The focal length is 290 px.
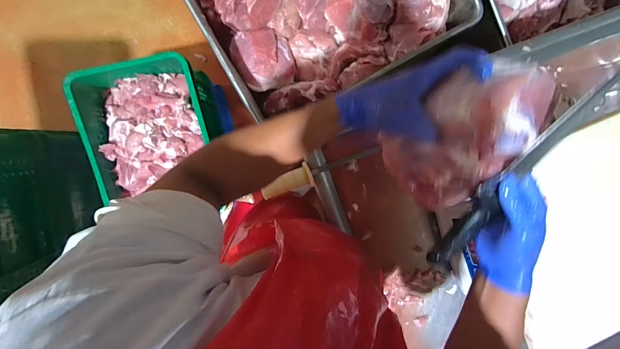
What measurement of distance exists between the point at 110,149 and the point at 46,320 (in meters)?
0.956

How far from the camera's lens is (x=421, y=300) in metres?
0.673

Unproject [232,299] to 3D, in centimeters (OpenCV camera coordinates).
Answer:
(-5.7, 9.2, 21.7)

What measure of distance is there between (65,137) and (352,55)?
0.971 m

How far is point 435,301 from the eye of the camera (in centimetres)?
67.6

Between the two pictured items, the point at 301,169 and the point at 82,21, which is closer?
the point at 301,169

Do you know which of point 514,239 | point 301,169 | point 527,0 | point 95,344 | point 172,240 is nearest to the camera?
point 95,344

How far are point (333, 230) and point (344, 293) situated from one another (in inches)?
5.27

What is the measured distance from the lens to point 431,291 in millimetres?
671

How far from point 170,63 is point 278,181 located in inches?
27.85

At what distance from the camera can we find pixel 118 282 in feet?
0.577

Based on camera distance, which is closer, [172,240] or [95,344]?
[95,344]

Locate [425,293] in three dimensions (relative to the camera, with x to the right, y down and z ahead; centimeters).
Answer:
(27.0, 27.6, 67.0)

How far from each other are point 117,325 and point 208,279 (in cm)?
6.3

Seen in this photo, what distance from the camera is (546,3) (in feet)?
2.824

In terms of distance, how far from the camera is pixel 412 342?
0.686 metres

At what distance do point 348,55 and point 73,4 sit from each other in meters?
1.307

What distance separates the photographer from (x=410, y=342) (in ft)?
2.262

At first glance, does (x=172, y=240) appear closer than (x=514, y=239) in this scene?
Yes

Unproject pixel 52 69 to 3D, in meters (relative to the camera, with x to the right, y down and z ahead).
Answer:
(-1.143, -0.467, 1.331)

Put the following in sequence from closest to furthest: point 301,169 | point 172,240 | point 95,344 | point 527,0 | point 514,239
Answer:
1. point 95,344
2. point 172,240
3. point 514,239
4. point 301,169
5. point 527,0

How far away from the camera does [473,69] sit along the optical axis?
0.996ft

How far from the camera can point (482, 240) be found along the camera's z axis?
0.350 meters
